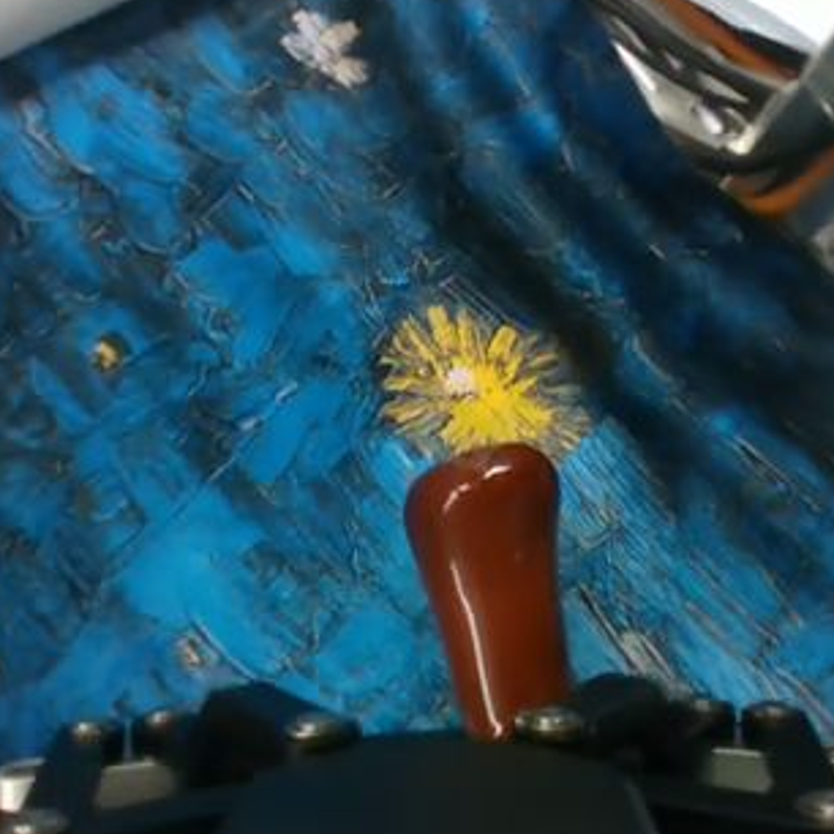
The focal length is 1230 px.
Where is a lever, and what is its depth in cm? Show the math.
Pixel: (483, 502)
Edge pixels: (428, 596), (558, 587)
Apparent size = √((558 - 428)² + (596 - 587)²) = 130 px
Actual size ≈ 3.3 cm
Depth = focal length × actual size / apparent size = 1230 × 3.3 / 130 = 31.2 cm
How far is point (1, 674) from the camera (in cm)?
35.1
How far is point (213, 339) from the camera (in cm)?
36.3
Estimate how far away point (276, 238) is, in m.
0.36
